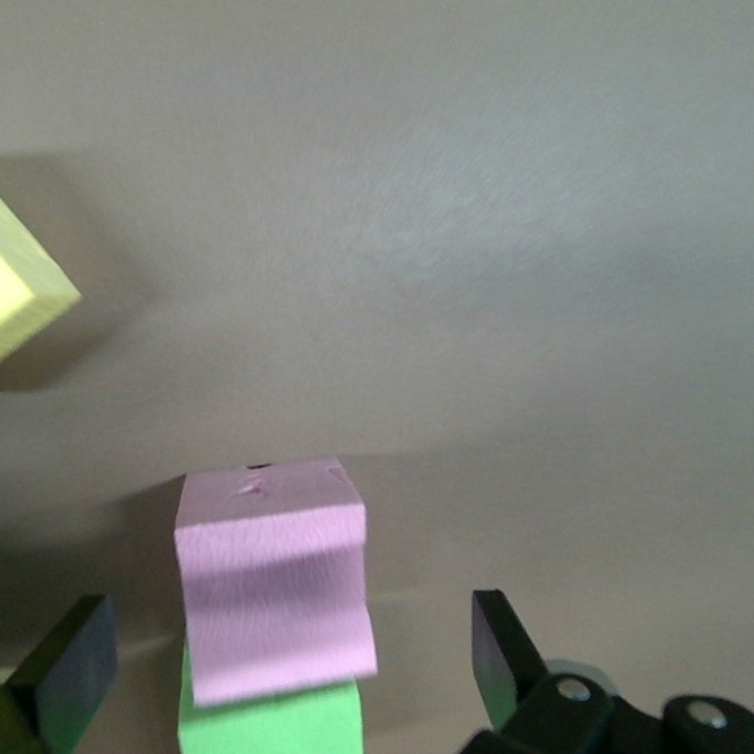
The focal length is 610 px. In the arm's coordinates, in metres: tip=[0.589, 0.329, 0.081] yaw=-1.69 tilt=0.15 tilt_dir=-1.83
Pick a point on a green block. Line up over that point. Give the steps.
Green block: pixel (277, 726)
Going straight down, the gripper lands at: (288, 563)
Offset right in the image ≈ -0.005 m
Offset up in the image ≈ -0.058 m
Image right, in the arm's axes = (cos(yaw), sin(yaw)) = (cos(-1.69), sin(-1.69)) = (-0.119, -0.993)
Image up, in the arm's axes = (-sin(yaw), cos(yaw)) = (0.993, -0.119)
Move = offset right × image right + offset up × image up = -0.005 × (-0.119, -0.993) + (-0.058) × (0.993, -0.119) = (-0.057, 0.012) m
New position = tip + move = (0.589, 0.329) + (-0.057, 0.012) = (0.532, 0.341) m
Distance to move = √((-0.057)² + 0.012²) = 0.058 m
Already lined up (within 0.02 m)? 0.058 ≥ 0.02, so no
